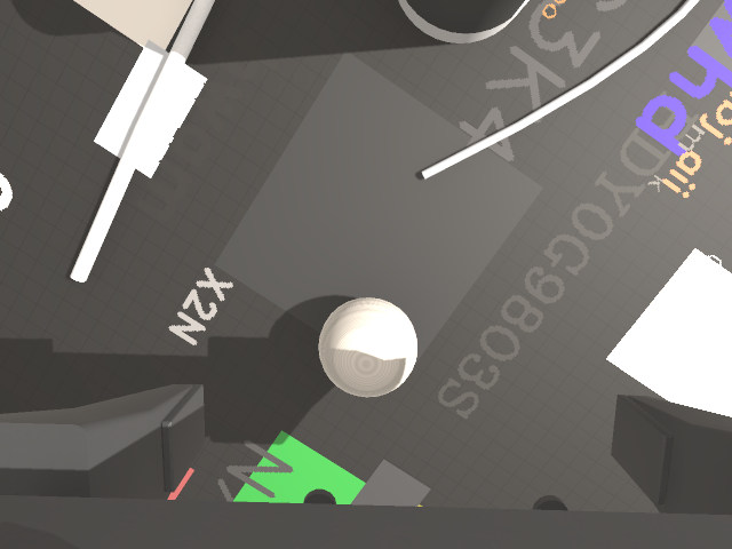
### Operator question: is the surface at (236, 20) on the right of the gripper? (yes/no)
no

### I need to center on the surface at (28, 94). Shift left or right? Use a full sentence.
To line up with the surface at (28, 94), the gripper must shift left.

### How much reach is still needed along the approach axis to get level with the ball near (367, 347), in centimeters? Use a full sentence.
Measured along the approach axis, the fingertips are short of the ball near (367, 347) by 5.9 cm.

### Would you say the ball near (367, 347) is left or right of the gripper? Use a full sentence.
Relative to the gripper, the ball near (367, 347) is on the left.

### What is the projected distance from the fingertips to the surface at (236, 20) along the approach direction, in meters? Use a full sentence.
The surface at (236, 20) lies ahead of the gripper tips, along the gripper axis, by 0.098 m.

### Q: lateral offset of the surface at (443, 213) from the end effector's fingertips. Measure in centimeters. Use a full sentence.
The horizontal offset in the image from the tool tip to the surface at (443, 213) is 2.0 cm right.

